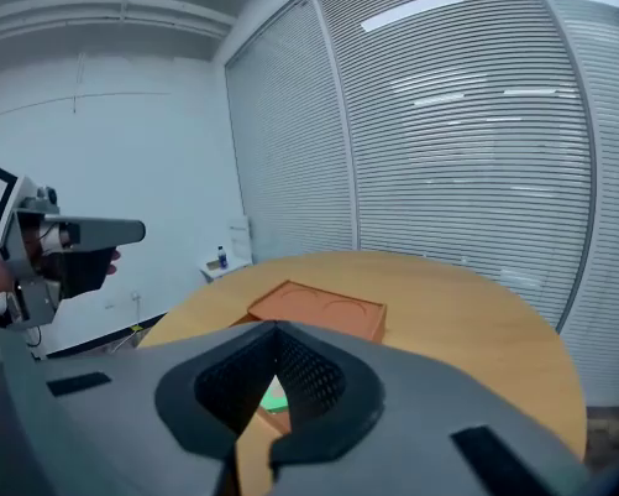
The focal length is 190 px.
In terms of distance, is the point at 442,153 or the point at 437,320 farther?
the point at 442,153

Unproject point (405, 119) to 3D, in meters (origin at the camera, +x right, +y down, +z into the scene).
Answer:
(0.439, -0.546, 0.677)

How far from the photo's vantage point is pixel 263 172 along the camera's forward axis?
1.351 metres

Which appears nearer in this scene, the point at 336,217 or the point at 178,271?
the point at 336,217

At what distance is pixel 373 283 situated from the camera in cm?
58.7

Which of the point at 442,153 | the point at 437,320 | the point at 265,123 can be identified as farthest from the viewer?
the point at 265,123

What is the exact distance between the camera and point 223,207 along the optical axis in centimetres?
178.4

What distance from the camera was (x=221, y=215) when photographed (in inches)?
70.40

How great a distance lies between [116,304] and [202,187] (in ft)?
4.540

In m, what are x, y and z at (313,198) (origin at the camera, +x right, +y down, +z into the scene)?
(0.027, -0.308, 1.142)

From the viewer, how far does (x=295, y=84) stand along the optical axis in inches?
36.35

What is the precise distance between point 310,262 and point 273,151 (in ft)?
2.987

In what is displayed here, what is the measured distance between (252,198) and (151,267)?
114.1 centimetres

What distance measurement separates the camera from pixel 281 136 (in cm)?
113.8

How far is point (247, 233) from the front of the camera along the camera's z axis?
1665mm

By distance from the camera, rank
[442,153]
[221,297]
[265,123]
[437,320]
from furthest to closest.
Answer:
[265,123] > [442,153] > [221,297] > [437,320]

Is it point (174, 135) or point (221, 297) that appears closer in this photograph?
point (221, 297)

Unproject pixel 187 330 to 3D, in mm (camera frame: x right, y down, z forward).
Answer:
(-300, 217, 393)

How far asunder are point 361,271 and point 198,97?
7.054 ft

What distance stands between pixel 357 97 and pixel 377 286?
2.865ft

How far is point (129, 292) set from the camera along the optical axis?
47.27 inches

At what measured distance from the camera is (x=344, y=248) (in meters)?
1.107

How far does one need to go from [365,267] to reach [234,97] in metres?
1.787
